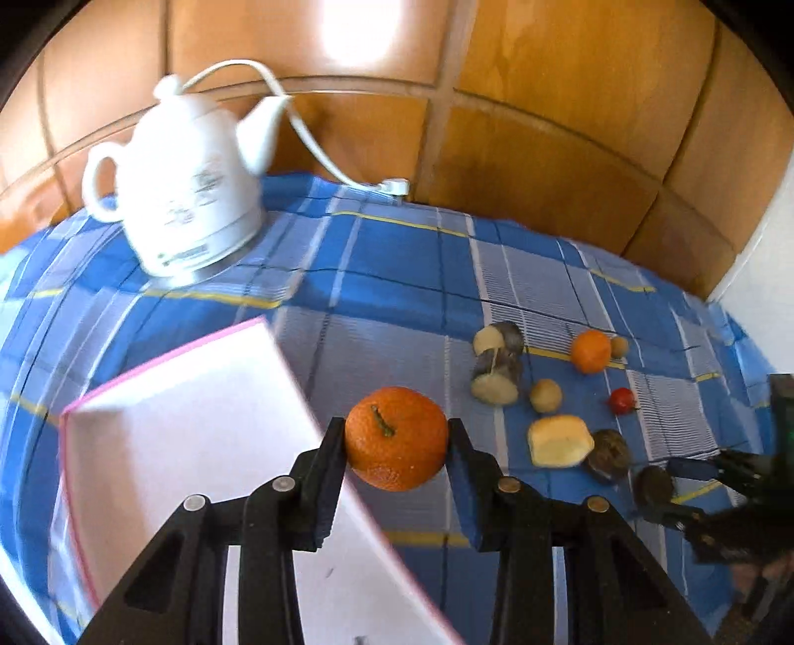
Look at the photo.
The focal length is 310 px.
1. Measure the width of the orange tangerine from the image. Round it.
3 cm
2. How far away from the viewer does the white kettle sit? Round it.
19 cm
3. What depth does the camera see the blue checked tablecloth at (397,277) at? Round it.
28 cm
